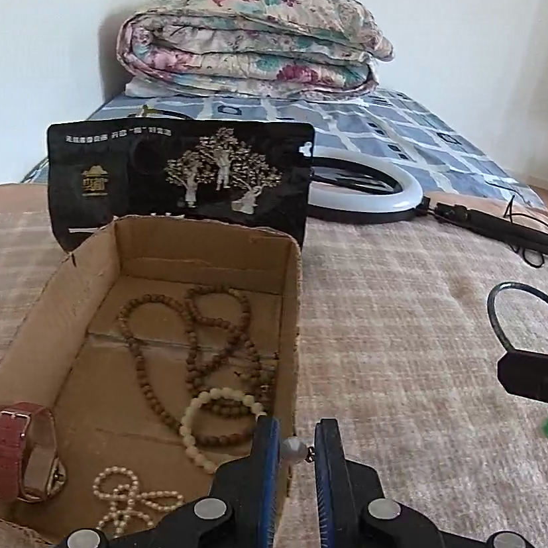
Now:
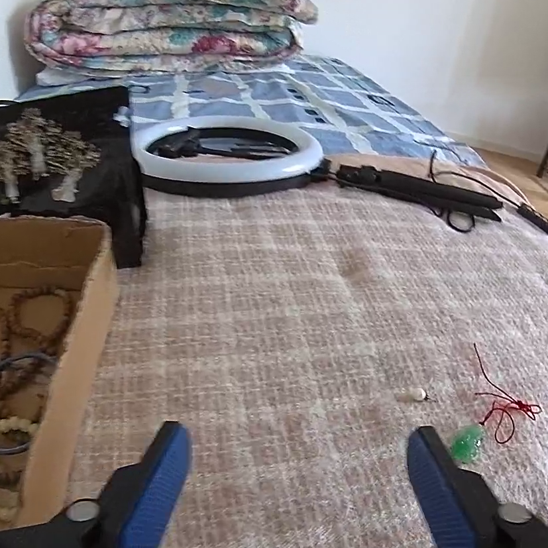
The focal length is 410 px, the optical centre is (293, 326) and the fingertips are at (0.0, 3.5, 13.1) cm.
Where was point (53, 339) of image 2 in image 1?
[242, 329]
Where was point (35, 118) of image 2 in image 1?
[228, 136]
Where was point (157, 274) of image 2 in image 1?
[312, 283]
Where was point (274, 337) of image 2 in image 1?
[416, 340]
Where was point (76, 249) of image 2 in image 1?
[258, 255]
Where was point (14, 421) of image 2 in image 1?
[226, 392]
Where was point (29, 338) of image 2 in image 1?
[216, 327]
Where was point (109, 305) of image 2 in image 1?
[297, 303]
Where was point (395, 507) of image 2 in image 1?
[514, 467]
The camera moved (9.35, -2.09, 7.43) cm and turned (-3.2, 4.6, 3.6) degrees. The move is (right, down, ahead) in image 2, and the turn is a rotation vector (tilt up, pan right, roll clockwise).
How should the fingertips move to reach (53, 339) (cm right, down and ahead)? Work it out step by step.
In image 1: (242, 329)
Lens distortion: too large to triangulate
Depth by eye ≈ 23.9 cm
Right of the camera ≈ -16.0 cm
Down from the camera ≈ 0.9 cm
Offset = (right, down, depth) - fingertips = (-16.0, 0.9, 23.9) - (0.0, 3.5, 13.1) = (-16.0, -2.6, 10.8) cm
Is that point where the fingertips would close? no
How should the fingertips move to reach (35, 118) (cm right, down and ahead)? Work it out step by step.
In image 1: (228, 136)
Lens distortion: too large to triangulate
Depth by eye ≈ 21.7 cm
Right of the camera ≈ -18.1 cm
Down from the camera ≈ -14.6 cm
Offset = (right, down, depth) - fingertips = (-18.1, -14.6, 21.7) - (0.0, 3.5, 13.1) = (-18.1, -18.1, 8.6) cm
Is that point where the fingertips would close? no
